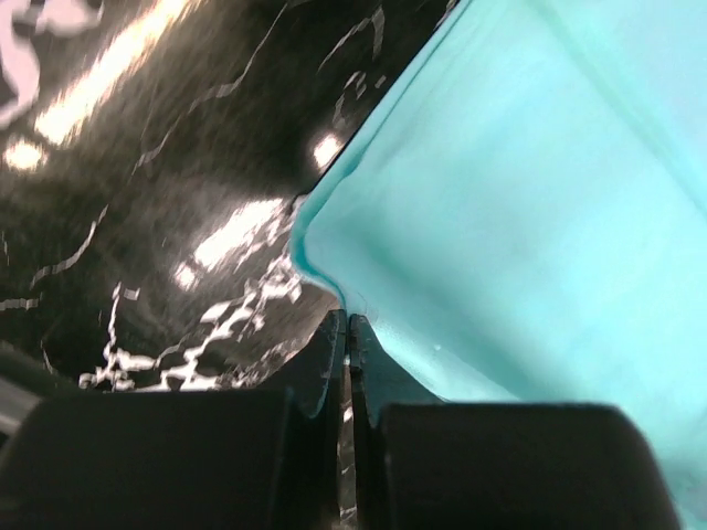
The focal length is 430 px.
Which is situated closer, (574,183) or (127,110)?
(127,110)

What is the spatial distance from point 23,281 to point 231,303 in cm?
9.2

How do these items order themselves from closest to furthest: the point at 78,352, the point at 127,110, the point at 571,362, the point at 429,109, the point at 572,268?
the point at 127,110, the point at 429,109, the point at 78,352, the point at 572,268, the point at 571,362

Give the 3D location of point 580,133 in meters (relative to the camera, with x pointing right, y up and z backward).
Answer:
(0.112, 0.067, -0.211)

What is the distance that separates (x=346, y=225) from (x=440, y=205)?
4.9 cm

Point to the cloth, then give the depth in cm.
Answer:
[508, 198], 22.2 cm

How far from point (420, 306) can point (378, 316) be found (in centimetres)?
2.5

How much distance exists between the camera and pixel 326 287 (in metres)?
0.227

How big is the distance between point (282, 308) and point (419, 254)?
78mm

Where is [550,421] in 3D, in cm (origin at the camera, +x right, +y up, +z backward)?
(1.5, -1.2, -3.3)

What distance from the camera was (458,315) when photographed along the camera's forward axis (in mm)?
253

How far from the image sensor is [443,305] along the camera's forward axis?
0.247 metres

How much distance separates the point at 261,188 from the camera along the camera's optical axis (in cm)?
19.5

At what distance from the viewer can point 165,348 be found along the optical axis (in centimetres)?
22.6

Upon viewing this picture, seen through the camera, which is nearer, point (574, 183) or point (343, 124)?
point (343, 124)

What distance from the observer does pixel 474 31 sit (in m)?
0.180

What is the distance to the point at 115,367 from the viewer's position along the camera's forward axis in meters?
0.226

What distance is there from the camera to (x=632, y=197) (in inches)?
9.28
